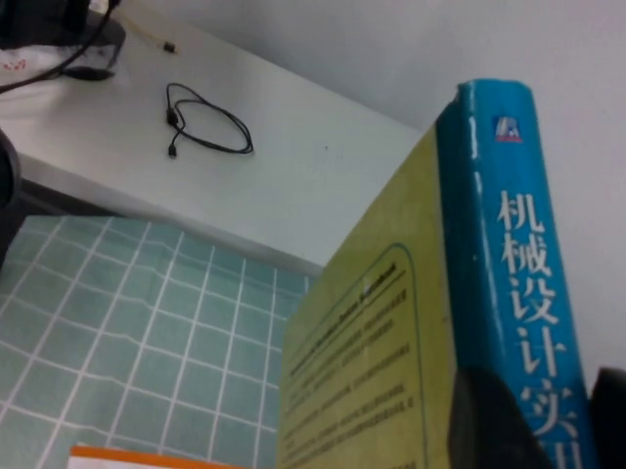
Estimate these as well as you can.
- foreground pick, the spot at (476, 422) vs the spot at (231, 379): the spot at (476, 422)
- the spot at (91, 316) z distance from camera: 55.8 cm
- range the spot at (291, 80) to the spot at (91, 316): 64.1 cm
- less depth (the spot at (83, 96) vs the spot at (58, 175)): the spot at (58, 175)
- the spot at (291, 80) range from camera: 106.0 cm
